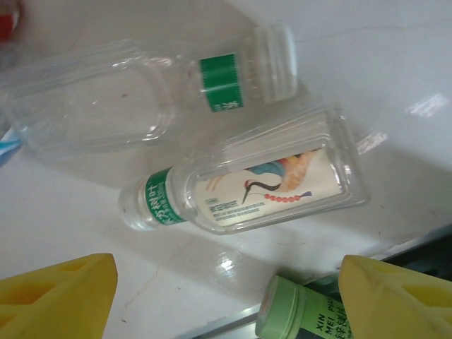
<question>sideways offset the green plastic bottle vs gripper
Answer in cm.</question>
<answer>4.9 to the right</answer>
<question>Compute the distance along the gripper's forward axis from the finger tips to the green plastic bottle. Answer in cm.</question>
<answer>6.6</answer>
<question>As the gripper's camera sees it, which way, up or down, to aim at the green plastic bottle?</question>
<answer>down</answer>
